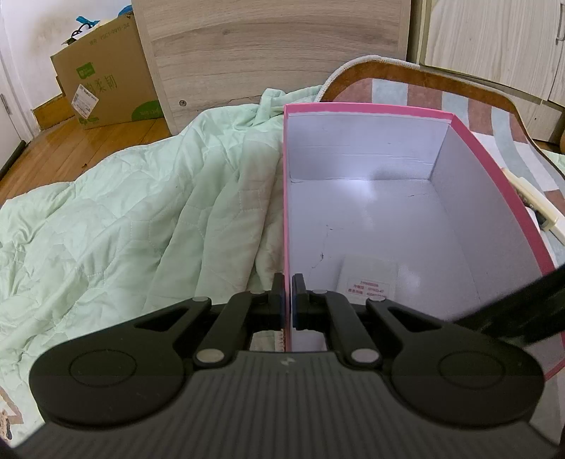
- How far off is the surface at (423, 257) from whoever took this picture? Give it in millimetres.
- I'd estimate 250 millimetres.
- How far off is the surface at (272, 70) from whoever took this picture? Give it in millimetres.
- I'd estimate 380 millimetres.
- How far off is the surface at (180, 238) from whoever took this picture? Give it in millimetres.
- I'd estimate 277 millimetres.
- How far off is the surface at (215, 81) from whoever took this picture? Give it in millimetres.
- I'd estimate 392 millimetres.
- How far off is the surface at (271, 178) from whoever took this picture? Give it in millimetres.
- I'd estimate 313 millimetres.
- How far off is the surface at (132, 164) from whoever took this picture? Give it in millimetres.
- I'd estimate 399 millimetres.
